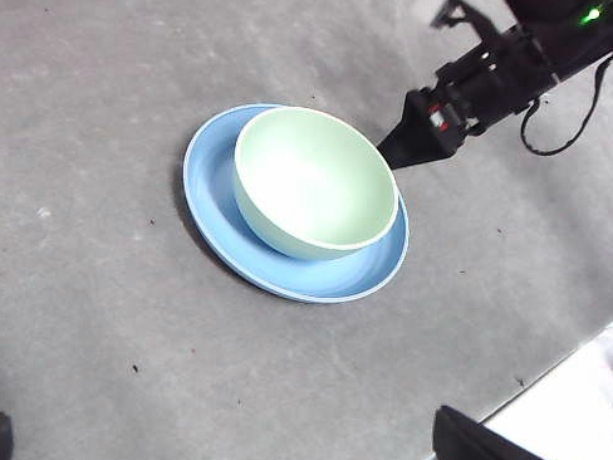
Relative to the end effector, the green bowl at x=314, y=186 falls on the right.
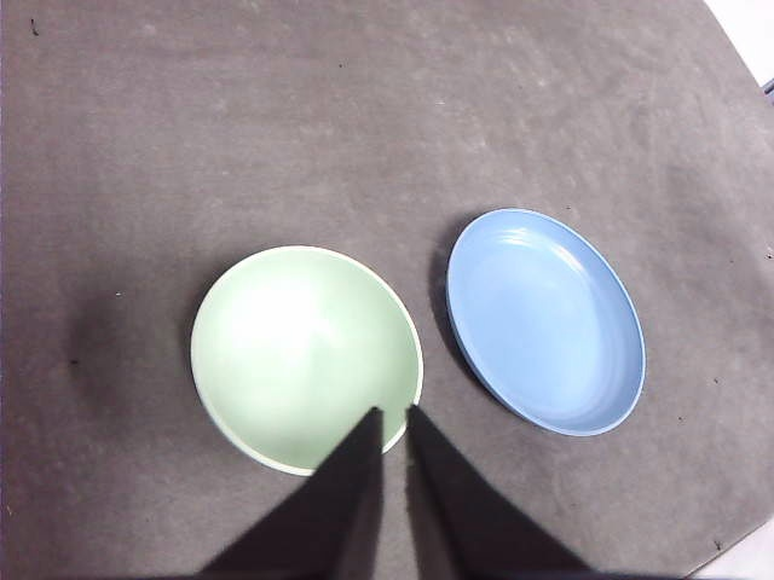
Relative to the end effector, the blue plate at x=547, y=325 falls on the right.
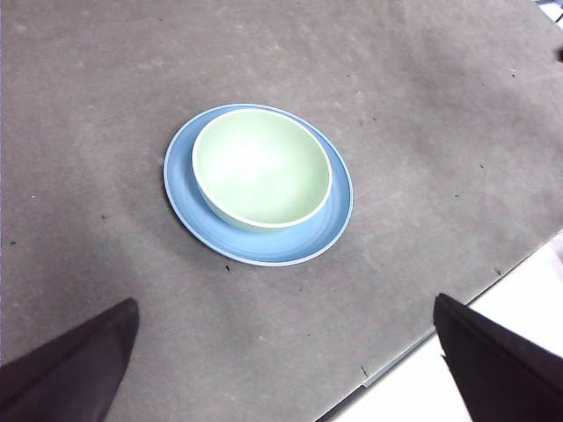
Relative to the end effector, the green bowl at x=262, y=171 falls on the left.
